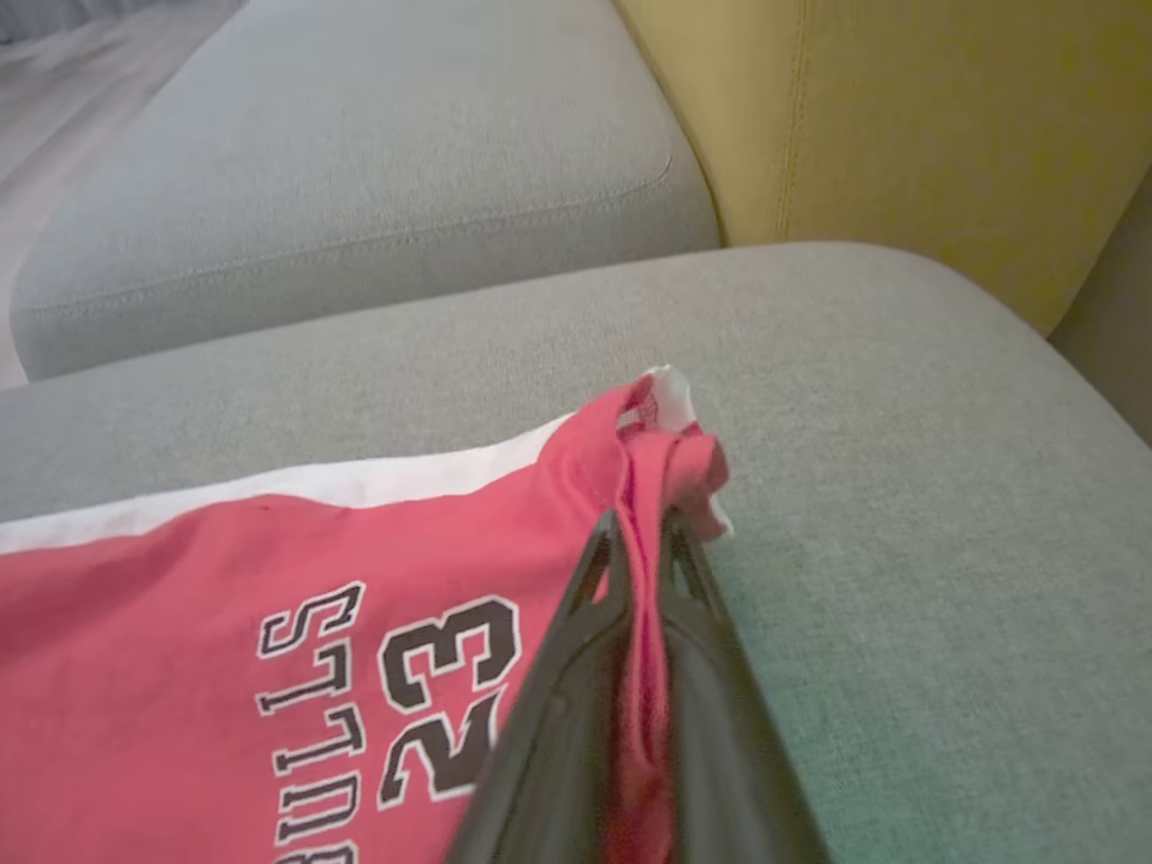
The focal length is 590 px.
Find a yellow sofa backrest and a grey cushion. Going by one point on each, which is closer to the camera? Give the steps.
Yellow sofa backrest: at (926, 125), depth ≈ 35.8 cm
Grey cushion: at (397, 149), depth ≈ 43.8 cm
Comparison: 35.8 < 43.8
Answer: yellow sofa backrest
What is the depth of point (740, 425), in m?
0.220
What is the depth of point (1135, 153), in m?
0.392
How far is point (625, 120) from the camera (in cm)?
46.7
